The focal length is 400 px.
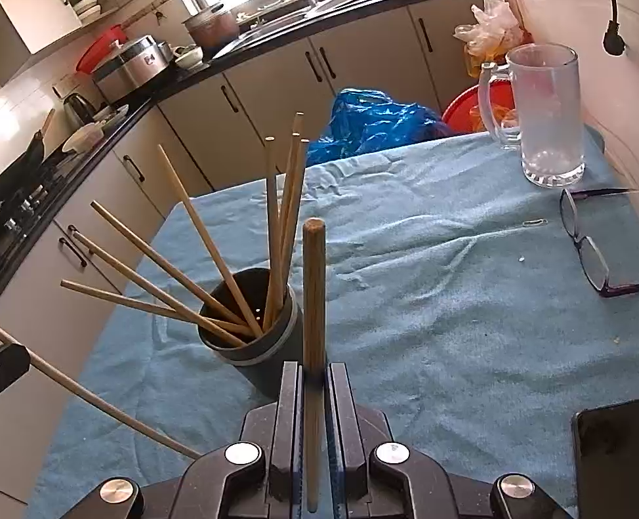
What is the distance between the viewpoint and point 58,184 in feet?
3.70

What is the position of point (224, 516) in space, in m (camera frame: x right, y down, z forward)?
(-0.017, 0.045, 0.059)

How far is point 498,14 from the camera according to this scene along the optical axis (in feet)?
2.87

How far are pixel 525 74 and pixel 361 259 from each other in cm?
26.7

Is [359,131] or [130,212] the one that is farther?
[130,212]

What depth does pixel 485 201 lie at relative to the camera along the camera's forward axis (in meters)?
0.43

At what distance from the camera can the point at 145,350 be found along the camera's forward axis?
18.58 inches

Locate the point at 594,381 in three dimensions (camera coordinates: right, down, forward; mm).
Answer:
(214, 92, 249)

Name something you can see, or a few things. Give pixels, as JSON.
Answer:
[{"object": "glass mug", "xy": [546, 118]}]

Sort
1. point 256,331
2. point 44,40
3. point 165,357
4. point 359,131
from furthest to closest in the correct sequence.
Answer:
point 44,40 → point 359,131 → point 165,357 → point 256,331

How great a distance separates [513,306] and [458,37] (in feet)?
3.31

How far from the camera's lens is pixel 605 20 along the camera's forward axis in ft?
1.44

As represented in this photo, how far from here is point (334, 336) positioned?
0.38m

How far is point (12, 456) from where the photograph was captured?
74.4cm

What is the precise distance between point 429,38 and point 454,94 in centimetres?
23.2

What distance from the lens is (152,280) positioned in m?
0.57

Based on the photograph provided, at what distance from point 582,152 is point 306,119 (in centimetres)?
126.0

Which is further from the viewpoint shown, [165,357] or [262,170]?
[262,170]
